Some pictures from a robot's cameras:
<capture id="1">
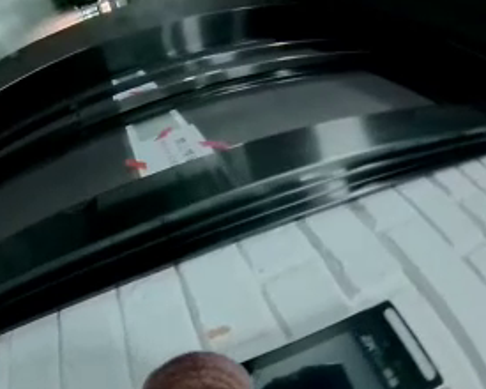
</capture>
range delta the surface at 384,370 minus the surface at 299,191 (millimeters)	-132
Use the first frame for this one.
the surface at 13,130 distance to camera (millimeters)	996
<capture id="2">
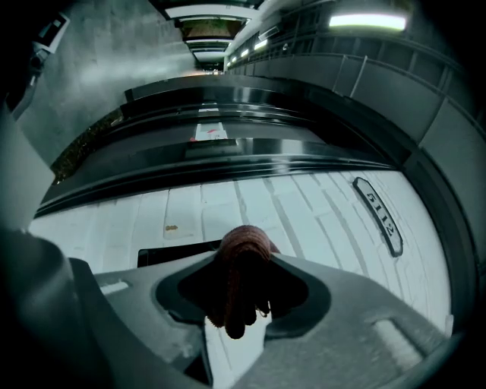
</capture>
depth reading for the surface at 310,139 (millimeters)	896
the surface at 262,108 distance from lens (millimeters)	1026
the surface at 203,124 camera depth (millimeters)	855
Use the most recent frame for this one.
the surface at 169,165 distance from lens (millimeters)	182
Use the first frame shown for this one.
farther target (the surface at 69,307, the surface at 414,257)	surface at 414,257
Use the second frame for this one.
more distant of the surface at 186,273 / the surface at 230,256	surface at 230,256
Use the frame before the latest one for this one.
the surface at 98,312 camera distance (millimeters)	198
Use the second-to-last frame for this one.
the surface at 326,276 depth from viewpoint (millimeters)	220
